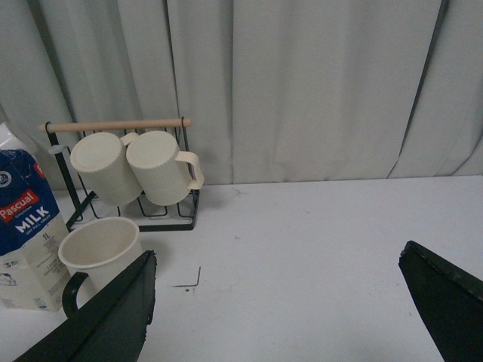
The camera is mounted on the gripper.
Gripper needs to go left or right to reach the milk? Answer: To reach the milk, the hand has to go left.
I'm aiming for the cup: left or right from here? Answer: To center on the cup, the arm must translate left.
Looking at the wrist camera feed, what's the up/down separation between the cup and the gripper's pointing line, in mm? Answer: The vertical component of the cup's offset from the gripper axis, in the wrist image, is 219 millimetres down.
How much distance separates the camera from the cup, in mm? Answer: The camera sees the cup at a depth of 413 millimetres.
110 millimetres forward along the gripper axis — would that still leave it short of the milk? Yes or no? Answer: Yes.
